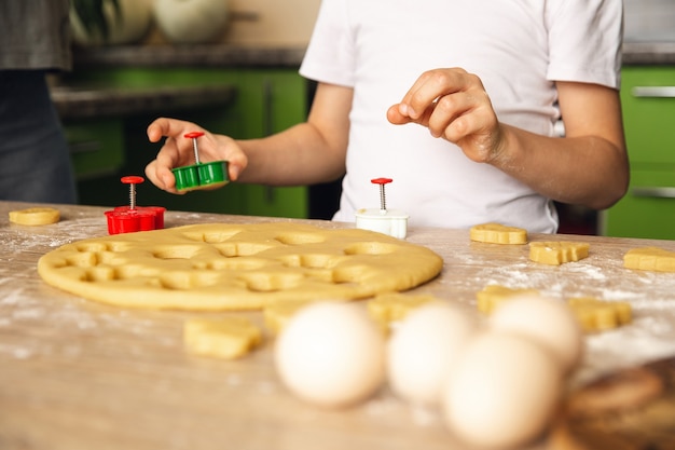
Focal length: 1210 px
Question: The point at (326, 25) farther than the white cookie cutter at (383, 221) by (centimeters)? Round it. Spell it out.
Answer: thirty-one centimetres

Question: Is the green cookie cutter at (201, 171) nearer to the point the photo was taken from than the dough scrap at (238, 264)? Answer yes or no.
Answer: no

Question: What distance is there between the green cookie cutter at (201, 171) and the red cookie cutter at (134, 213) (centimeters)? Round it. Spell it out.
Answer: seven centimetres

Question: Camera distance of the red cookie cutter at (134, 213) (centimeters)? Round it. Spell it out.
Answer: one hundred four centimetres

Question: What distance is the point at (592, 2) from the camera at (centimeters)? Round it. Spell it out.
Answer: one hundred eighteen centimetres

